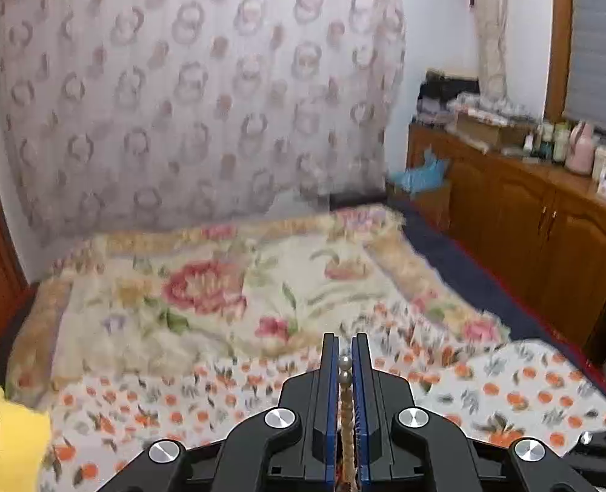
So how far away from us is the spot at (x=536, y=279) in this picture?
That's 141.5 cm.
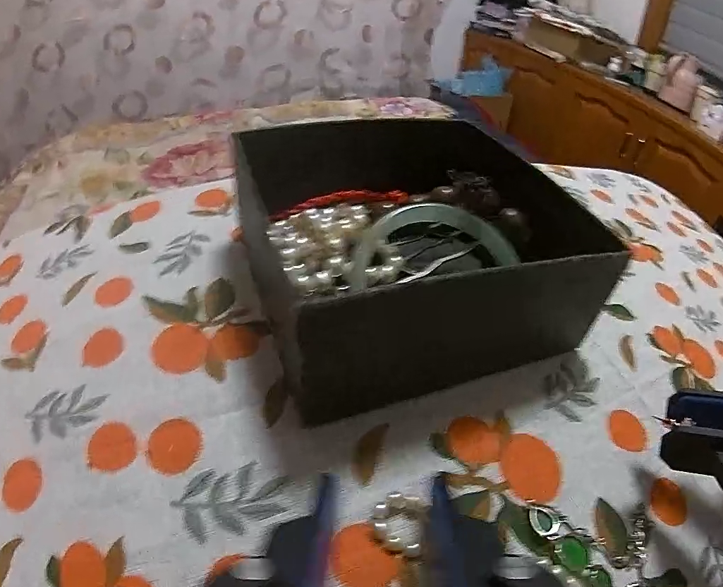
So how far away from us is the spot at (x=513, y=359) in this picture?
That's 16.0 cm.
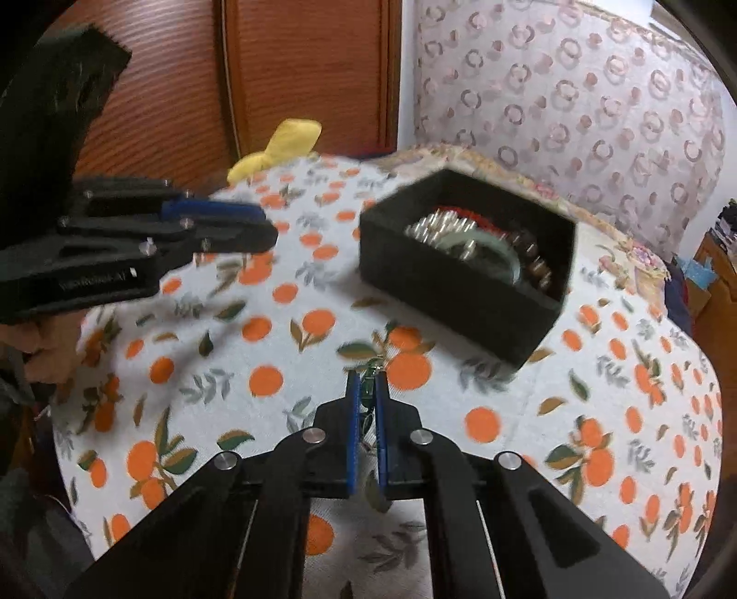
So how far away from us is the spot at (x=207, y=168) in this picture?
That's 66.4 cm.
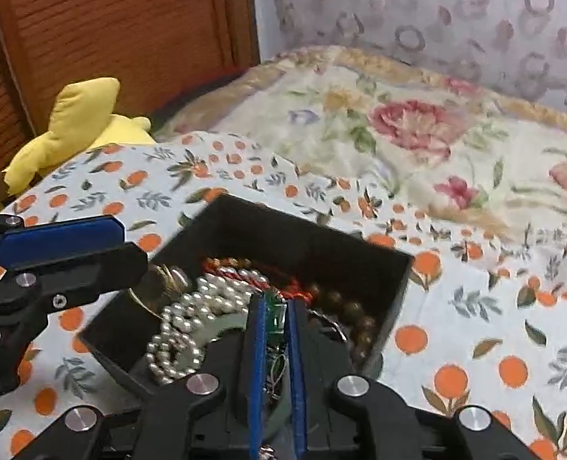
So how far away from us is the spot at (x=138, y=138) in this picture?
That's 62.6 cm.
